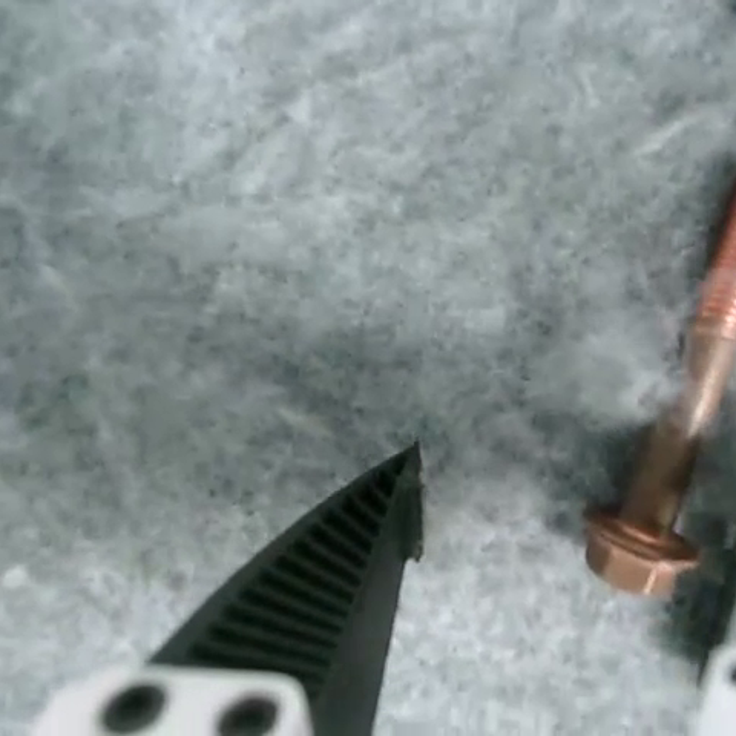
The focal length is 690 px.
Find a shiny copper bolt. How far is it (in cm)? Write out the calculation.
Pixel: (695, 384)
Edge pixels: (628, 590), (726, 212)
Span in the image = √((726 - 628)² + (590 - 212)²) = 390 px
True span ≈ 6.5 cm
Depth = focal length · true span / span in the image = 690 · 6.5 / 390 = 11.5 cm
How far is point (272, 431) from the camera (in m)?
0.125
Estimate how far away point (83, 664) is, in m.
0.135
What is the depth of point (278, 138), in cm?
11.6
